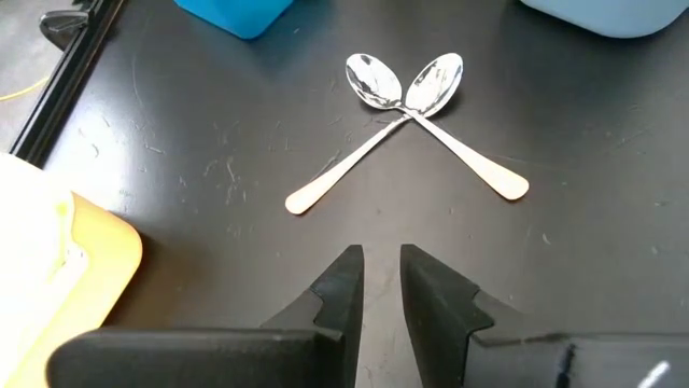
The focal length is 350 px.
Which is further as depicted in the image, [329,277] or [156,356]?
[329,277]

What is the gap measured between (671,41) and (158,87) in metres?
0.450

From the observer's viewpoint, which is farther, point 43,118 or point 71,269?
point 43,118

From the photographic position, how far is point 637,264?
18.8cm

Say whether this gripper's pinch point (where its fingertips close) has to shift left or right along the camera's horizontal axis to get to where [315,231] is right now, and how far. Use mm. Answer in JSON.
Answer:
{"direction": "left", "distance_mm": 33}

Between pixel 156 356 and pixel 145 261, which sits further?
pixel 145 261

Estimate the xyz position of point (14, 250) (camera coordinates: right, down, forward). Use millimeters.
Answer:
(-292, 46, 303)

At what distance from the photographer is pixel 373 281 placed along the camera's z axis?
0.735 feet

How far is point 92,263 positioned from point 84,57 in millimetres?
345

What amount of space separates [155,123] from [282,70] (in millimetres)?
144

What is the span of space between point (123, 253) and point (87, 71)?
0.313m

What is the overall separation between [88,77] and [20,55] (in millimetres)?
171

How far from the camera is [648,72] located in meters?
0.230

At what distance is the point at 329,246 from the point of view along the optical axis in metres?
0.243

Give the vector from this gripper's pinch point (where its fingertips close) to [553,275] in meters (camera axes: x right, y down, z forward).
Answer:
(0.108, 0.025, 0.088)

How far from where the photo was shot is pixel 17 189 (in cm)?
28.8

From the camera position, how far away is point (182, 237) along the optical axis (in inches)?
11.14

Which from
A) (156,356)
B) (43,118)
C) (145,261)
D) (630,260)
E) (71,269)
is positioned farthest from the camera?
(43,118)

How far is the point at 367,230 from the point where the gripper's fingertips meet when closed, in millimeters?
131

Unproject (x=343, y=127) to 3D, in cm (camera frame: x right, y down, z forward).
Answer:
(-0.3, -5.6, 28.2)

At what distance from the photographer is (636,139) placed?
0.215m

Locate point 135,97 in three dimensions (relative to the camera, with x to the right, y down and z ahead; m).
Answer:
(-0.236, -0.111, 0.384)

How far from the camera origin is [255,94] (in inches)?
12.96

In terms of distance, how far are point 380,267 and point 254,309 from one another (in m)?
0.092

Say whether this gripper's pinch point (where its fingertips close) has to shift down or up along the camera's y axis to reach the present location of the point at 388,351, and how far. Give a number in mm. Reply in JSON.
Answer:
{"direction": "down", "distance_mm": 72}

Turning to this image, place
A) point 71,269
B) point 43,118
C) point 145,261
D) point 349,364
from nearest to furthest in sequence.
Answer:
point 349,364 → point 71,269 → point 145,261 → point 43,118

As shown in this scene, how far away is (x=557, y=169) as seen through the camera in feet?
0.726
